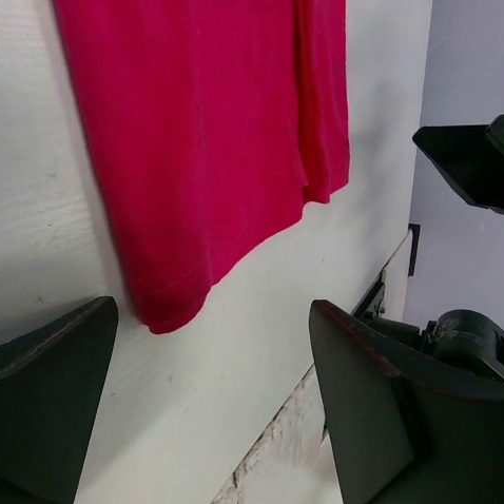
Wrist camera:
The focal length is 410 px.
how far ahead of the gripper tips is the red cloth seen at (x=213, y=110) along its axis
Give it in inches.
3.2 in.
